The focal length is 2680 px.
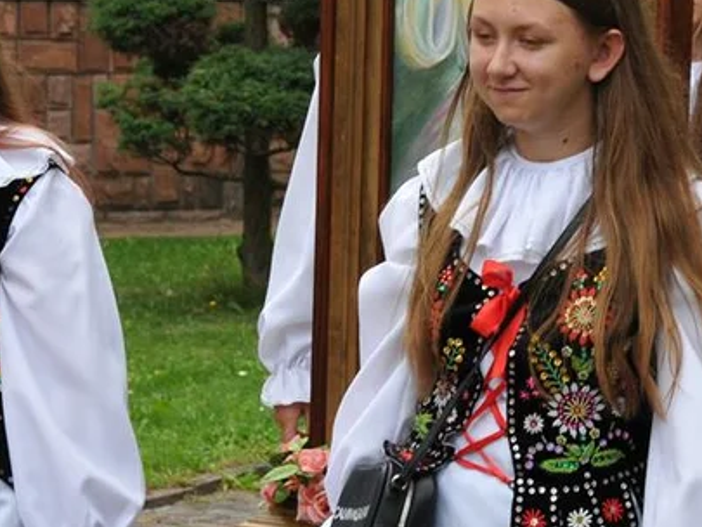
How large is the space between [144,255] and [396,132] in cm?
1044

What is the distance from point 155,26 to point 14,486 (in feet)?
32.5

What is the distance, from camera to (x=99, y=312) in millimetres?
4341

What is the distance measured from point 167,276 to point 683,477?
11541mm

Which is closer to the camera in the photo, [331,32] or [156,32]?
[331,32]

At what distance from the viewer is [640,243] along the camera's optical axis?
373 cm

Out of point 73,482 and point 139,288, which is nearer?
point 73,482

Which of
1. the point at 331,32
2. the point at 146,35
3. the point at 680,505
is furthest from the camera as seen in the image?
the point at 146,35

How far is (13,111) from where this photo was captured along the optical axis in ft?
15.0

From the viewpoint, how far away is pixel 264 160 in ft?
46.6

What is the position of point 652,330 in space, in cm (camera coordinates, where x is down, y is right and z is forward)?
(9, 42, 371)

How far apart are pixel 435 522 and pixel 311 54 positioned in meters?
10.5

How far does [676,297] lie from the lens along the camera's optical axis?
3.75m

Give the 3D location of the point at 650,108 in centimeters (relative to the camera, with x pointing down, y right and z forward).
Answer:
(-22, 43, 387)

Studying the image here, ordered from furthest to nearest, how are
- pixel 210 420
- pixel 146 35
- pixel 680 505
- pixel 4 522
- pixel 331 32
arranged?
pixel 146 35, pixel 210 420, pixel 331 32, pixel 4 522, pixel 680 505

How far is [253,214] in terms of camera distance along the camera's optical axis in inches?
564

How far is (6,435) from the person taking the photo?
4.30 metres

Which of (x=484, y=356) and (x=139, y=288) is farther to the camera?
(x=139, y=288)

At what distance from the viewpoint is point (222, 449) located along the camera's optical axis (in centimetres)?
1037

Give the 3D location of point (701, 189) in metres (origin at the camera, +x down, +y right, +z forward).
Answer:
(-0.11, 0.51, 3.85)

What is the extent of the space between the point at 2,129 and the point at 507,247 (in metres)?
1.08

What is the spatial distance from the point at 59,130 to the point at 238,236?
1.44 m

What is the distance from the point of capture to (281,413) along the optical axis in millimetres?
6256
